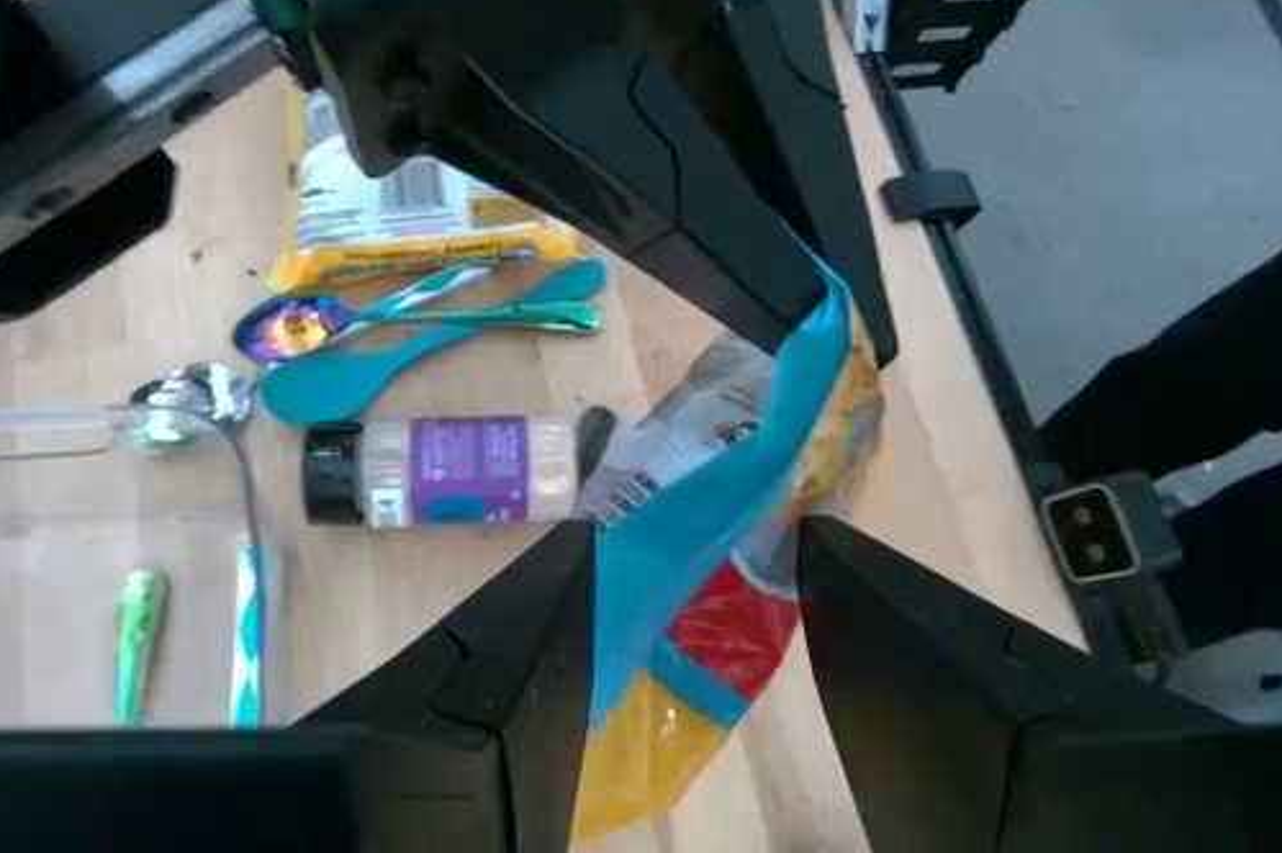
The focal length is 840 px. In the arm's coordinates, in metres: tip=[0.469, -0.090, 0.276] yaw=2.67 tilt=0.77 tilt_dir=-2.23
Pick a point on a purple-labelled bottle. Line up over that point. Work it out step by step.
Purple-labelled bottle: pixel (438, 471)
Spot straight below the gripper: (689, 544)
Gap right in the picture: about -0.044 m
Gap up in the picture: about 0.081 m
Picture right, in the arm's axes = (cos(yaw), sin(yaw)) = (cos(2.67), sin(2.67)) = (-0.891, 0.454)
Picture up, in the arm's axes = (-sin(yaw), cos(yaw)) = (-0.454, -0.891)
Move = gap right * picture right + gap up * picture up = -0.044 * (-0.891, 0.454) + 0.081 * (-0.454, -0.891) = (0.002, -0.092) m
New position = tip + move = (0.469, -0.090) + (0.002, -0.092) = (0.471, -0.182) m
Length of the move = sqrt(0.002^2 + (-0.092)^2) = 0.092 m
Lined up before the move (within 0.02 m)? 0.092 >= 0.02, so no
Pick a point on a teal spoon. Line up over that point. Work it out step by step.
Teal spoon: pixel (327, 389)
Spot straight below the gripper: (689, 544)
Gap right in the picture: about -0.098 m
Gap up in the picture: about 0.130 m
Picture right, in the arm's axes = (cos(yaw), sin(yaw)) = (cos(2.67), sin(2.67)) = (-0.891, 0.454)
Picture up, in the arm's axes = (-sin(yaw), cos(yaw)) = (-0.454, -0.891)
Move = gap right * picture right + gap up * picture up = -0.098 * (-0.891, 0.454) + 0.130 * (-0.454, -0.891) = (0.028, -0.160) m
New position = tip + move = (0.469, -0.090) + (0.028, -0.160) = (0.497, -0.250) m
Length of the move = sqrt(0.028^2 + (-0.160)^2) = 0.162 m
Lined up before the move (within 0.02 m)? 0.162 >= 0.02, so no
